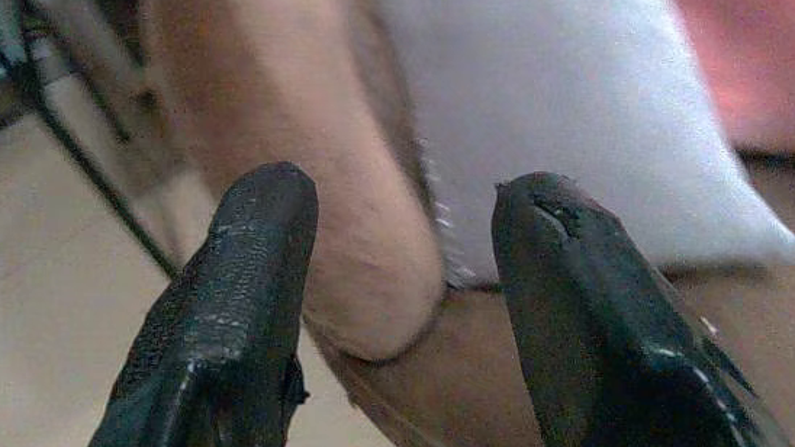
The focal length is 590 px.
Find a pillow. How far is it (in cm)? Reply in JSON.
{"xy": [533, 19], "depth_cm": 44.5}
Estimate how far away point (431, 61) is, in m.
0.506
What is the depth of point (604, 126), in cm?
43.0
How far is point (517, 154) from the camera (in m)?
0.466
